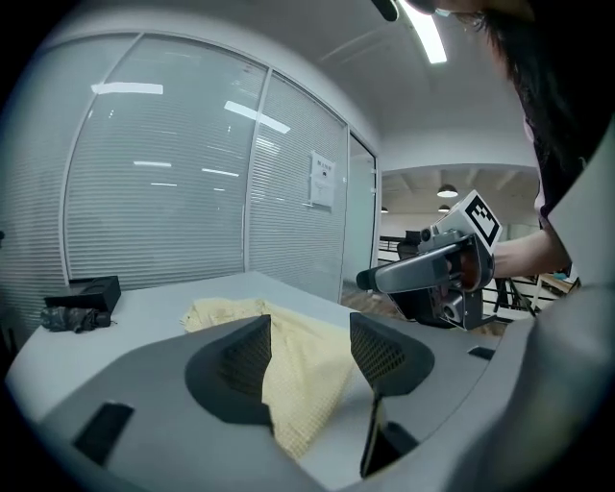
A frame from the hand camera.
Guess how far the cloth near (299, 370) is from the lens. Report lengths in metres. 0.212 m
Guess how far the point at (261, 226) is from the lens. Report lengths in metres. 0.936 m
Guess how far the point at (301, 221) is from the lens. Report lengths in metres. 1.160 m
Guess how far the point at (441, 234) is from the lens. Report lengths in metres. 0.147 m
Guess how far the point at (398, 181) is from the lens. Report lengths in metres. 3.849 m
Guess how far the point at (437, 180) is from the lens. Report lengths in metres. 3.036 m
